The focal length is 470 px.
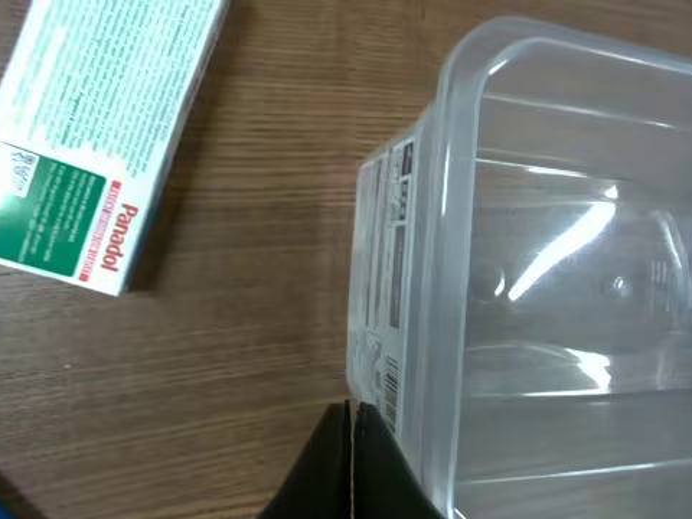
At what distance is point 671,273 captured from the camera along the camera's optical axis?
25.4 centimetres

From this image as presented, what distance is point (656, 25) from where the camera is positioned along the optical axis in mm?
248

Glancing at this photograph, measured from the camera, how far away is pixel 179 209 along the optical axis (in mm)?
180

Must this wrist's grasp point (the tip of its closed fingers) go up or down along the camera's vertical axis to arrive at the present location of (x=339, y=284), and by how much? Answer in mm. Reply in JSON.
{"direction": "up", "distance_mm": 23}

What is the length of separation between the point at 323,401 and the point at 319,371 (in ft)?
0.043

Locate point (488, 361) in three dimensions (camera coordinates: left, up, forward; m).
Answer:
(-0.068, -0.049, 0.222)

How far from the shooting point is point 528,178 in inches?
8.88

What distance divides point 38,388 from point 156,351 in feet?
0.134

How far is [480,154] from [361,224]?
0.230ft

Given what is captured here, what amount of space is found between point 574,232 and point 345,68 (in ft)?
0.457

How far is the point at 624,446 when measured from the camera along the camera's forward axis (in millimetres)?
248

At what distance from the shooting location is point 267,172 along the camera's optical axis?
7.46 inches

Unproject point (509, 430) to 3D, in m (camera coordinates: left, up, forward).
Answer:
(-0.080, -0.084, 0.226)

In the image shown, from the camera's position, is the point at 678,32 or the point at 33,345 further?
the point at 678,32

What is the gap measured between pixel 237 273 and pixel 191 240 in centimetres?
2.2

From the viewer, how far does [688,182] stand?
255mm

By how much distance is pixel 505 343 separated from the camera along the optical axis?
0.736 ft

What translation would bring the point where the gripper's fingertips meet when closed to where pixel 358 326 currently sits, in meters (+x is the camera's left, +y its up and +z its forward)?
(-0.003, 0.007, 0.095)

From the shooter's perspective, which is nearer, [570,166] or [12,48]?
[12,48]

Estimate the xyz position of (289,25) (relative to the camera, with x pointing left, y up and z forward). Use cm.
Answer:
(2.3, 9.5, 19.1)

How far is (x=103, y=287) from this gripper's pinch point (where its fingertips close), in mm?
101

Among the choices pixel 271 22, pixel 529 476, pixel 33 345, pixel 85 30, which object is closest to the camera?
pixel 85 30

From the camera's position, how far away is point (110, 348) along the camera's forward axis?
175 mm

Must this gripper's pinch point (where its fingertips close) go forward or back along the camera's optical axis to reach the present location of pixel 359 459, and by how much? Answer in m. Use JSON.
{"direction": "back", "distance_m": 0.024}

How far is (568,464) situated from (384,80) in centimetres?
21.2

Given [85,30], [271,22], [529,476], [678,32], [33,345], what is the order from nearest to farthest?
[85,30], [33,345], [271,22], [529,476], [678,32]

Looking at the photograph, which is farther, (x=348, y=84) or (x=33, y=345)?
(x=348, y=84)
